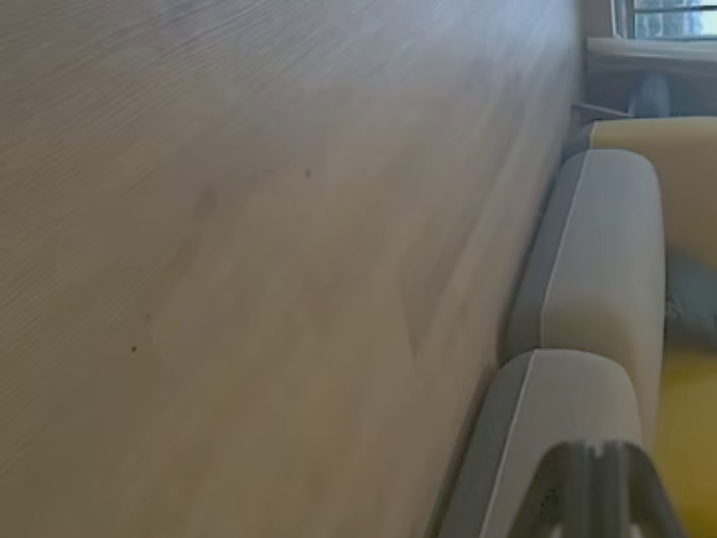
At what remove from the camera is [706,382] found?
8.851 ft

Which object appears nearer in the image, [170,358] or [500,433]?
[170,358]

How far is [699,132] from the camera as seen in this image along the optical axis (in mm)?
3101

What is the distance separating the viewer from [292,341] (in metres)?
1.166

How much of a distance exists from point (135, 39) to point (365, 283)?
22.72 inches

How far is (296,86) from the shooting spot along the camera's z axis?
47.76 inches

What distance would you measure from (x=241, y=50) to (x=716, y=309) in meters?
2.283

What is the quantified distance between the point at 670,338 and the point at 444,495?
1413 millimetres

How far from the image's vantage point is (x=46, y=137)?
79.1cm

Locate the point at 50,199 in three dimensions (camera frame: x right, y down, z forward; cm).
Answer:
(-23.0, -5.1, 78.9)

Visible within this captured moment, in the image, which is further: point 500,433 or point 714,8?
point 714,8

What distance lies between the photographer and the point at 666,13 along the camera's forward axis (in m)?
4.122

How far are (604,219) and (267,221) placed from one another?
1.636 m

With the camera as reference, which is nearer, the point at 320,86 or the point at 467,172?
the point at 320,86

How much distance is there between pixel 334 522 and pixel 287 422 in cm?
19.8

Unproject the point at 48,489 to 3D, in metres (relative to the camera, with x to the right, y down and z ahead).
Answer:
(-0.232, 0.172, 0.760)

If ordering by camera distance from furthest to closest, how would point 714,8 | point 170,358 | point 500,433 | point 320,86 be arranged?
point 714,8 → point 500,433 → point 320,86 → point 170,358

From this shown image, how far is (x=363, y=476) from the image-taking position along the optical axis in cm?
136.1

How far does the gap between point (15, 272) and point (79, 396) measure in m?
0.118

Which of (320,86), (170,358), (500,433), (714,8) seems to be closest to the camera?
(170,358)

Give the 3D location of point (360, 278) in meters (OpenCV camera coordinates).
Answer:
(0.004, 0.014, 1.385)

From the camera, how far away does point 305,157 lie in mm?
1222

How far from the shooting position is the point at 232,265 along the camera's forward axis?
1.041 m
